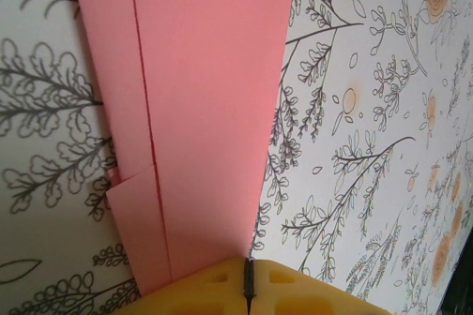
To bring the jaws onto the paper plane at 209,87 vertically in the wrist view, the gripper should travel 5 cm up.
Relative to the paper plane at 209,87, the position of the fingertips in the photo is lower.
